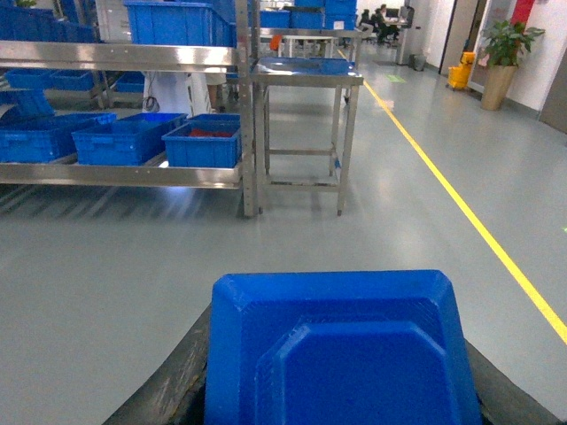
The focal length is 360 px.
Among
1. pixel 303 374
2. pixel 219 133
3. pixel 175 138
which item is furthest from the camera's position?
pixel 219 133

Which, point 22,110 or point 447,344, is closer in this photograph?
point 447,344

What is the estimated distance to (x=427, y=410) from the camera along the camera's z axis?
61mm

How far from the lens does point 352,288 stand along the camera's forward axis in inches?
2.62

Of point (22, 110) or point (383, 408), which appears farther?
point (22, 110)

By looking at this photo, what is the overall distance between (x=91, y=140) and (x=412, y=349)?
77.68 inches

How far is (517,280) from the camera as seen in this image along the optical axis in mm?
1643

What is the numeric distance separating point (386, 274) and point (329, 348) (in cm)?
2.0

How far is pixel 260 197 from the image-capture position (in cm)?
202.5

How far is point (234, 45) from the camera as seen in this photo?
1.79m

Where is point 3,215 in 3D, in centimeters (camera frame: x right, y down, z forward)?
(-164.0, -3.6, 201.6)

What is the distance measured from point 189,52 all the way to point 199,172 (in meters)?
0.53

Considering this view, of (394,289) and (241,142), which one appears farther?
(241,142)

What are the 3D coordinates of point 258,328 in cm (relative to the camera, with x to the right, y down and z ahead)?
(-0.6, 1.9, 6.2)

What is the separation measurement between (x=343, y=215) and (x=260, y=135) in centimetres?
67.9

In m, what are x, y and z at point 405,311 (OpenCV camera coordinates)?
(0.020, 0.016, 0.065)

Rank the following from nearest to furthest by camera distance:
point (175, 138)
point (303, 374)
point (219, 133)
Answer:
point (303, 374) < point (175, 138) < point (219, 133)

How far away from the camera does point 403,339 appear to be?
0.204 ft

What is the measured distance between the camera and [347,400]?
61 millimetres

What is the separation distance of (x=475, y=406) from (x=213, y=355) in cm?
4.8

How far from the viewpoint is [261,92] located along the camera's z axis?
1.77 metres

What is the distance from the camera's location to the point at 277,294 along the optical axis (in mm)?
64
